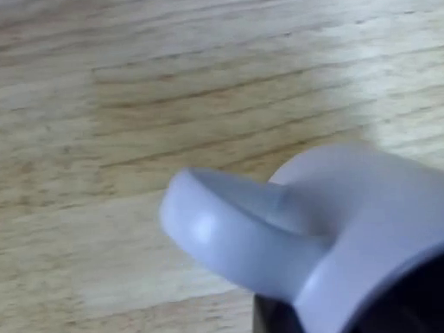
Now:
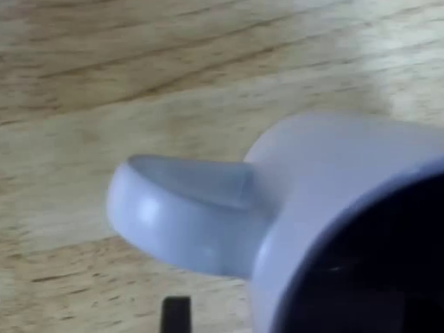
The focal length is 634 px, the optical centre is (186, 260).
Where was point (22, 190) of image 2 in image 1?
[79, 265]
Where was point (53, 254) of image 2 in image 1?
[105, 321]
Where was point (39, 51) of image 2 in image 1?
[100, 145]
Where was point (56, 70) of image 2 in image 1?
[115, 161]
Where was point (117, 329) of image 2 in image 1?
out of view
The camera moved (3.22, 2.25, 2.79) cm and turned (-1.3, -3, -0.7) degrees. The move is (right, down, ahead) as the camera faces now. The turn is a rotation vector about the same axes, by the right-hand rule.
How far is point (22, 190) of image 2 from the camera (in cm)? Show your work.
Match in image 1: (79, 265)
Lens distortion: small
Corrected for the turn = (79, 265) rotated by (1.3, 3, 0.7) degrees = (113, 250)
Disparity in x = 113 - 22 = 91 px
Pixels from centre = 113 - 186 = -73 px
Depth = (focal length * move right - pixels from centre * move ahead) / disparity = (634 * 3.22 - (-73) * 2.79) / 91 = (2041.48 - (-203.67)) / 91 = 2245.15 / 91 = 24.7 cm
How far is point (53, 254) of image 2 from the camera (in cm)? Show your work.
Match in image 1: (105, 321)
Lens distortion: small
Corrected for the turn = (105, 321) rotated by (1.3, 3, 0.7) degrees = (138, 305)
Disparity in x = 138 - 53 = 85 px
Pixels from centre = 138 - 186 = -48 px
Depth = (focal length * move right - pixels from centre * move ahead) / disparity = (634 * 3.22 - (-48) * 2.79) / 85 = (2041.48 - (-133.92)) / 85 = 2175.4 / 85 = 25.6 cm
